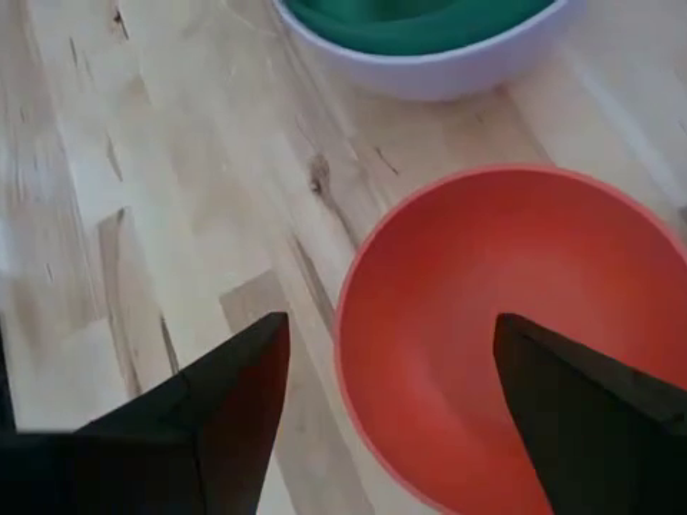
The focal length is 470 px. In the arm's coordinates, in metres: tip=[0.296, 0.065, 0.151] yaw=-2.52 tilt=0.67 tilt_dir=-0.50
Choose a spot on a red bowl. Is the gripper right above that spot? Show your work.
Red bowl: pixel (521, 238)
Spot straight below the gripper: (464, 354)
Gap right in the picture ≈ 0.033 m
Gap up in the picture ≈ 0.059 m
Picture right, in the arm's axes = (cos(yaw), sin(yaw)) = (cos(-2.52), sin(-2.52)) = (-0.813, -0.582)
Picture up, in the arm's axes = (-sin(yaw), cos(yaw)) = (0.582, -0.813)
Move = gap right * picture right + gap up * picture up = 0.033 * (-0.813, -0.582) + 0.059 * (0.582, -0.813) = (0.008, -0.067) m
New position = tip + move = (0.296, 0.065) + (0.008, -0.067) = (0.304, -0.002) m
Length of the move = sqrt(0.008^2 + (-0.067)^2) = 0.067 m
Lined up (within 0.02 m)? 0.067 >= 0.02, so no
